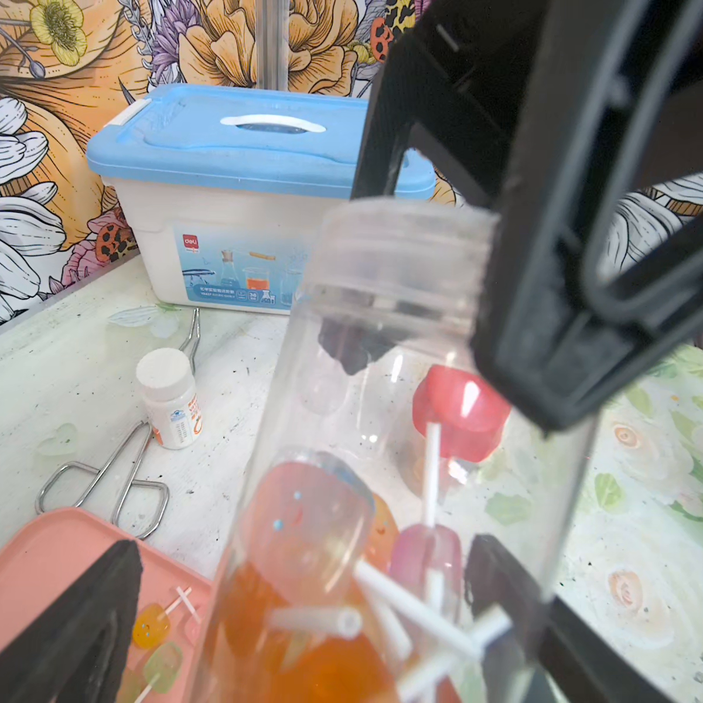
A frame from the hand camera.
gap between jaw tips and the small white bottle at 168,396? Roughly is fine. 252 millimeters.
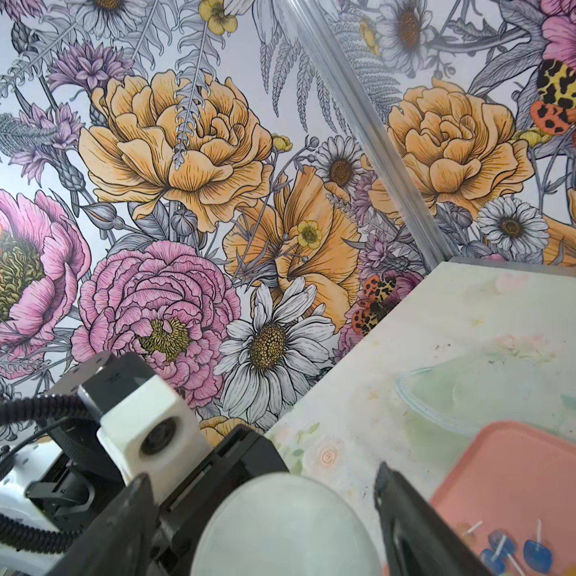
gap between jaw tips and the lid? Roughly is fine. 12 millimeters.
